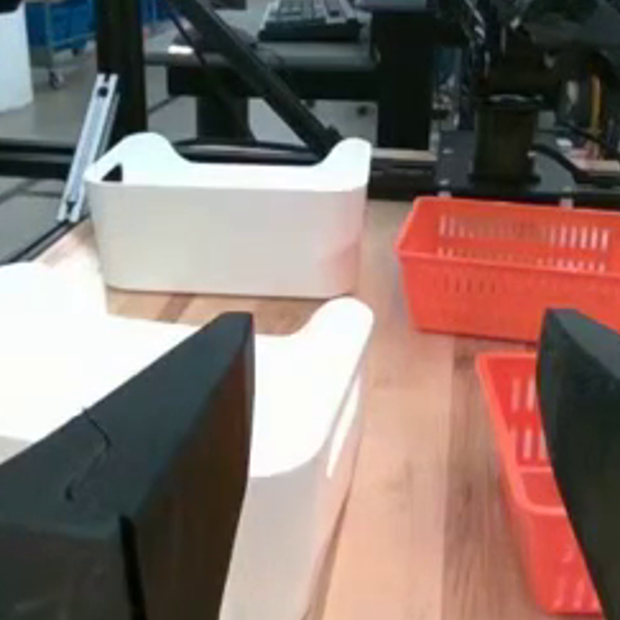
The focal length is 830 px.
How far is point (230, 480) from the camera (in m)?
0.090
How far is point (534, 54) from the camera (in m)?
0.703
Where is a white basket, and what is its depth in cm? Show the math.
Location: (213, 228)
Edges: (92, 212), (362, 219)
Span in the image = √((362 - 92)² + (219 - 212)²) = 270 px
Physical span ≈ 17.1 cm
Distance = focal length × physical span / span in the image = 830 × 17.1 / 270 = 52.6 cm
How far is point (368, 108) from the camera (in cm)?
121.7
